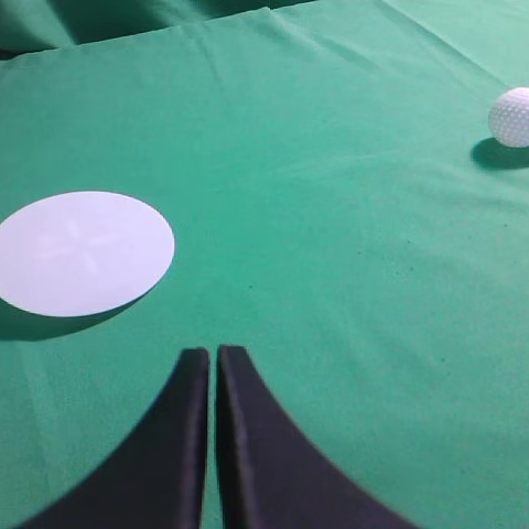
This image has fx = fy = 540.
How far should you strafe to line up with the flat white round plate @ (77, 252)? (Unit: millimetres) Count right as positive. -84
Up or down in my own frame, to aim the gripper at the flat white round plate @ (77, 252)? down
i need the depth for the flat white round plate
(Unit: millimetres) 341
